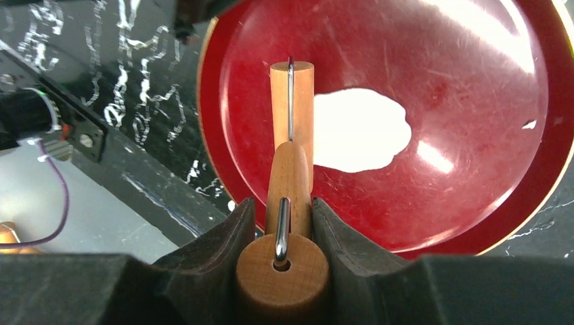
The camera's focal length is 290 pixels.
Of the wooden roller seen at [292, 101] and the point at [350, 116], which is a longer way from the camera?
the point at [350, 116]
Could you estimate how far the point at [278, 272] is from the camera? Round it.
0.08 meters
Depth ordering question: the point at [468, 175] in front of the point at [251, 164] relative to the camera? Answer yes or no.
yes
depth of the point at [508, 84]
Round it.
0.21 meters
